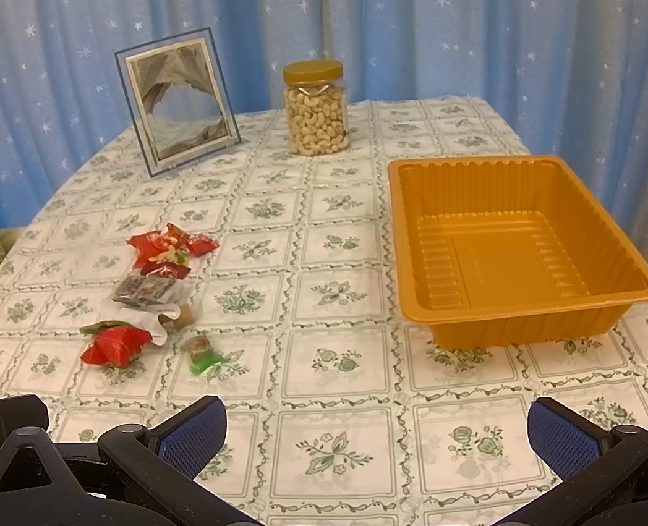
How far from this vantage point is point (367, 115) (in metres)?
0.859

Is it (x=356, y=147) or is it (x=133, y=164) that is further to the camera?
(x=133, y=164)

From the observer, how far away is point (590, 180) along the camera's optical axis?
0.995 metres

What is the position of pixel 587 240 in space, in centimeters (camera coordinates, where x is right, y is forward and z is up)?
(26.2, 41.2, 2.5)

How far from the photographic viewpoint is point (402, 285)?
350 millimetres

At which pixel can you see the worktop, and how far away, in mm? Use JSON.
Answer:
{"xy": [353, 405], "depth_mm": 340}

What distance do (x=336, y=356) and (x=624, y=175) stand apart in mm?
1124

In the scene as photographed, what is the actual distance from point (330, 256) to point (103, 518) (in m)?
0.448

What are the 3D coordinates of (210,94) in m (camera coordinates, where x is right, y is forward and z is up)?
(-0.198, 0.744, 0.288)

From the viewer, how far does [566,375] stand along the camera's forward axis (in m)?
0.326

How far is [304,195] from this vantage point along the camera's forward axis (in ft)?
2.019

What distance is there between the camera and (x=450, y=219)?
1.735 ft

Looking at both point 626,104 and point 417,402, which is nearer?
point 417,402

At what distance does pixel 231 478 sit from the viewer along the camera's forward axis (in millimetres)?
298

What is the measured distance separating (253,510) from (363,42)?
932 mm

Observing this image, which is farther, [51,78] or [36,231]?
[51,78]

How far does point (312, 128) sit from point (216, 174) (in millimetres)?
167

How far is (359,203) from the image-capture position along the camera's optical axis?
58.5 centimetres
